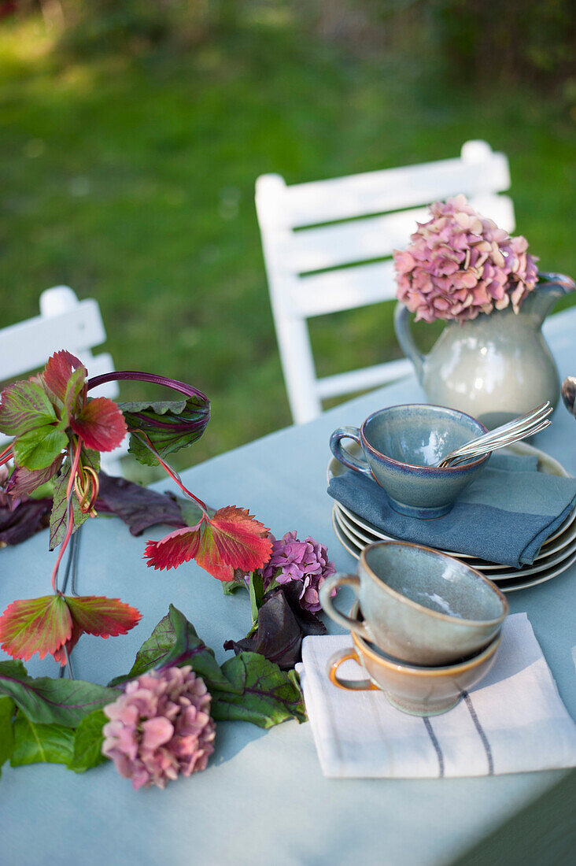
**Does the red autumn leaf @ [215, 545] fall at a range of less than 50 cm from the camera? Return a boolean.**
False

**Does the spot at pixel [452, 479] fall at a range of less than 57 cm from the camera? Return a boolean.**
False

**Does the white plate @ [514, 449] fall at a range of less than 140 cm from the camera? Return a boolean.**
True

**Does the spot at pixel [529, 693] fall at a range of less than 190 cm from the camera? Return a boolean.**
True

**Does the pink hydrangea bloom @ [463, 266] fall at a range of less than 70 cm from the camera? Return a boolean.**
False

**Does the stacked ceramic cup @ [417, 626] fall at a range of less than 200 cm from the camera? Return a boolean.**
True

